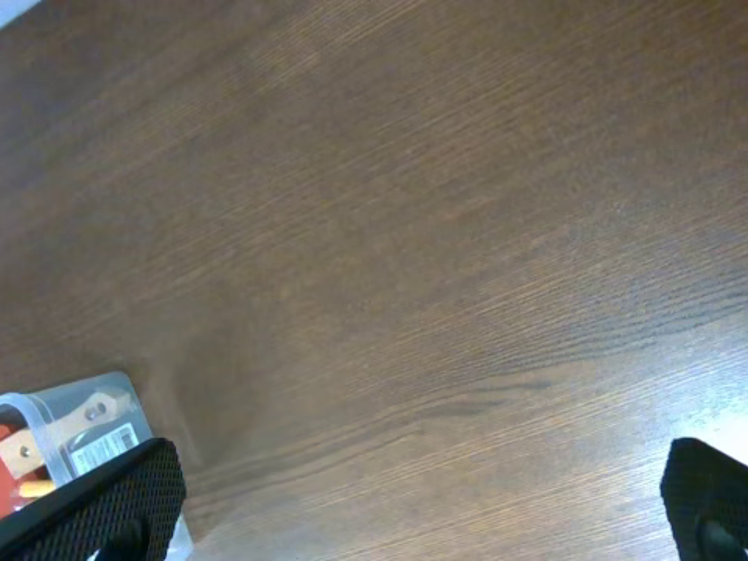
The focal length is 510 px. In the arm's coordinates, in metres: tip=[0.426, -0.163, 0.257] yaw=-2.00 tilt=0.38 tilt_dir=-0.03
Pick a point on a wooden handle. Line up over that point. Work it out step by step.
Wooden handle: at (103, 407)
Spot straight below the gripper: (476, 299)
Gap right in the image ≈ -0.268 m
Gap up in the image ≈ -0.082 m
Image right, in the arm's axes = (cos(yaw), sin(yaw)) = (cos(-2.00), sin(-2.00)) = (-0.416, -0.909)
Image up, in the arm's axes = (-sin(yaw), cos(yaw)) = (0.909, -0.416)
Move = gap right × image right + gap up × image up = -0.268 × (-0.416, -0.909) + (-0.082) × (0.909, -0.416) = (0.037, 0.278) m
New position = tip + move = (0.426, -0.163) + (0.037, 0.278) = (0.463, 0.115) m
Distance to move = √(0.037² + 0.278²) = 0.280 m
Already lined up (within 0.02 m)? 0.280 ≥ 0.02, so no
